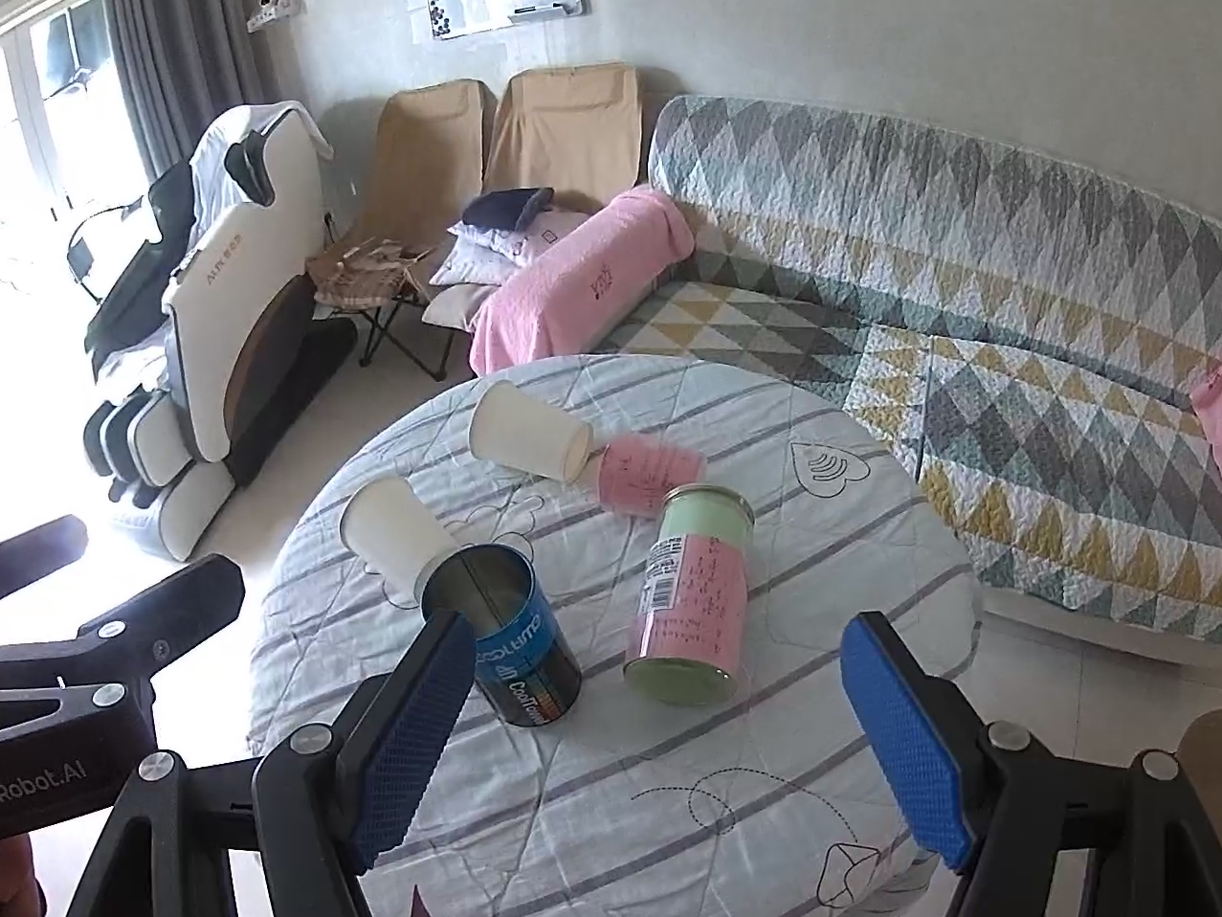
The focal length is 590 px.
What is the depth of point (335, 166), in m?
2.051
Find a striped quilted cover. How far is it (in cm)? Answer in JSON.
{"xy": [666, 818], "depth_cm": 29.9}
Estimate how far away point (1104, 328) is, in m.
1.023
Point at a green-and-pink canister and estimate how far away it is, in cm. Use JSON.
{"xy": [697, 606], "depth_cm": 33.2}
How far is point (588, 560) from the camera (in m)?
0.439
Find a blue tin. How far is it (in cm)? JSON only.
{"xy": [512, 637], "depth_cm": 28.4}
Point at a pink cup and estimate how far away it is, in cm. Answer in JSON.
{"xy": [647, 474], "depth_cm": 42.3}
